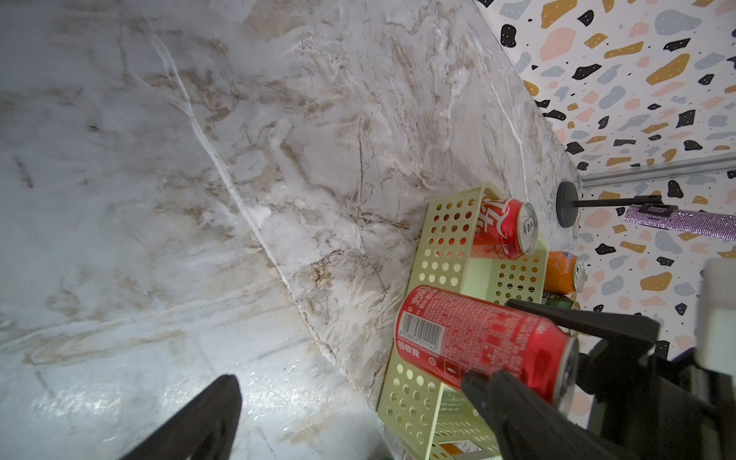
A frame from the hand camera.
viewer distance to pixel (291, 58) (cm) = 24.1
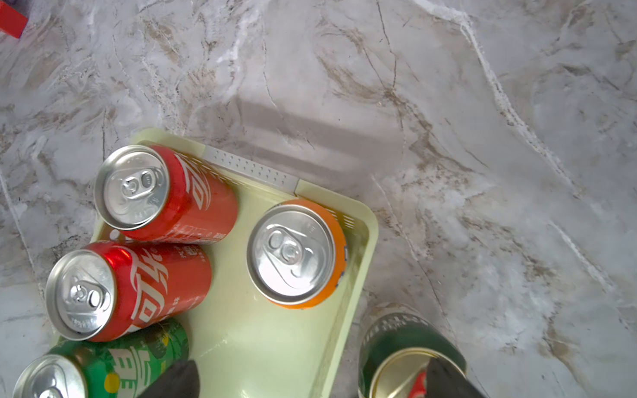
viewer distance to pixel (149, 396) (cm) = 7.3
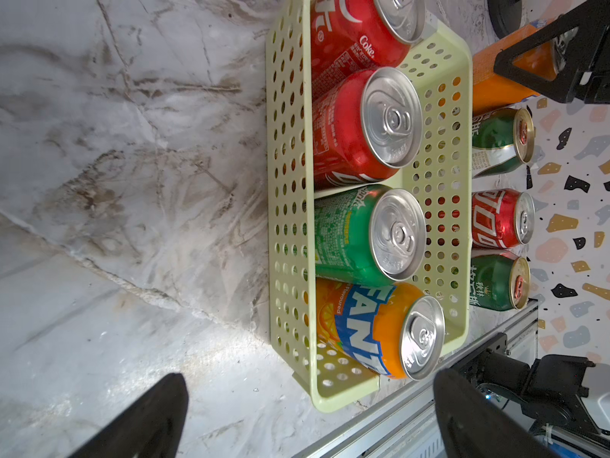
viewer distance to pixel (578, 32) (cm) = 19.5
